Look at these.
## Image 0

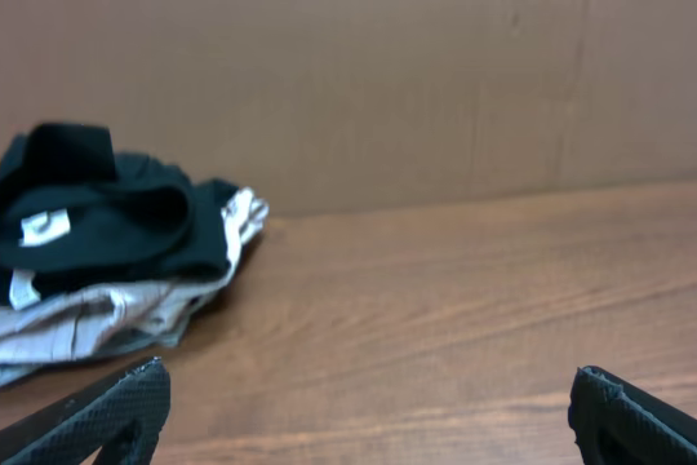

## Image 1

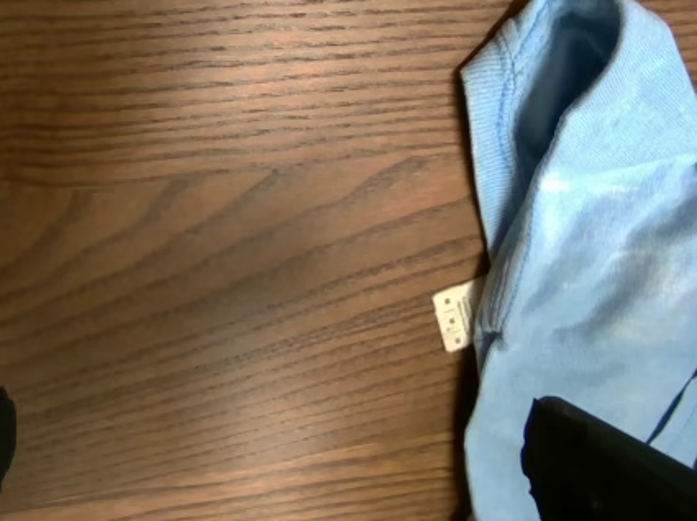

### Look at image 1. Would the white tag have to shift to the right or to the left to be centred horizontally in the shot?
left

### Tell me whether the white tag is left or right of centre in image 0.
left

